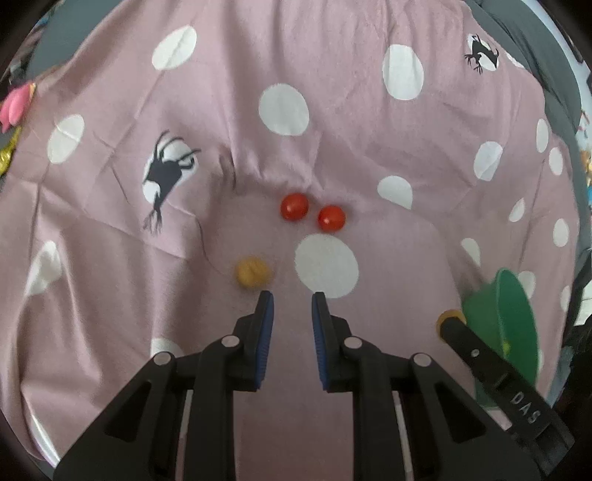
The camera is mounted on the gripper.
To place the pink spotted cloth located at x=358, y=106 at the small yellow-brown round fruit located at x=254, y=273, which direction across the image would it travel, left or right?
left
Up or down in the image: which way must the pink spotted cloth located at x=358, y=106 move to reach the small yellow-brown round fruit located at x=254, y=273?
down
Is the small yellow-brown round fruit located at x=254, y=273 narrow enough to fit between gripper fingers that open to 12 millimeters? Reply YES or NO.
NO
